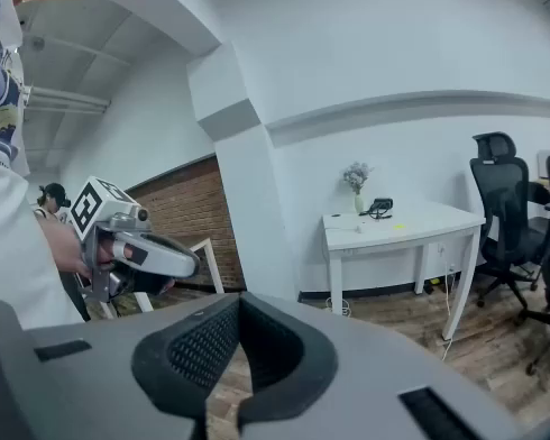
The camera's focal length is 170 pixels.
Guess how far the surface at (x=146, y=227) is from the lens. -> 8.5 in
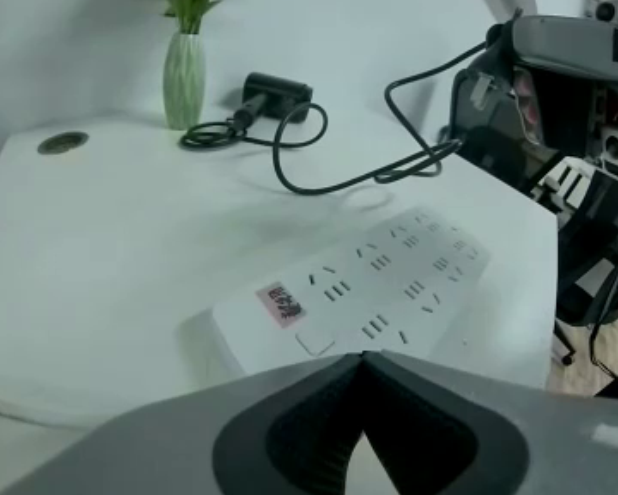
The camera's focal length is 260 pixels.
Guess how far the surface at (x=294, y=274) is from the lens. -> 6.0 in
